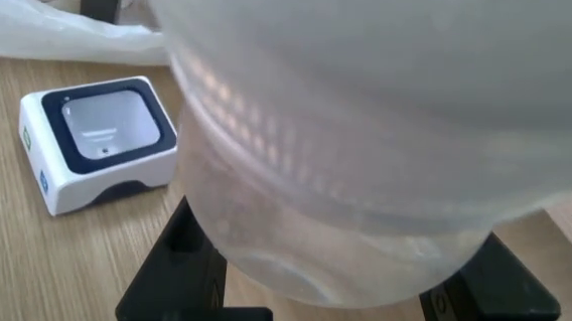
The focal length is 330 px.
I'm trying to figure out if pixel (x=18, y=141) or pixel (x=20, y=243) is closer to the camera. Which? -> Pixel (x=20, y=243)
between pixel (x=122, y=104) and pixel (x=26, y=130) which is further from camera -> Pixel (x=122, y=104)
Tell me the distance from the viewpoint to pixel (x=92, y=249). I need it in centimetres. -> 25.8cm
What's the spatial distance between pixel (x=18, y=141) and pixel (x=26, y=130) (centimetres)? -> 4.4cm
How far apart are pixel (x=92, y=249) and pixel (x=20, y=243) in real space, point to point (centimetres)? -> 4.7cm
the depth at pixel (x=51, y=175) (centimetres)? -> 23.4cm
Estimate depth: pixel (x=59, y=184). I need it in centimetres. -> 23.6cm
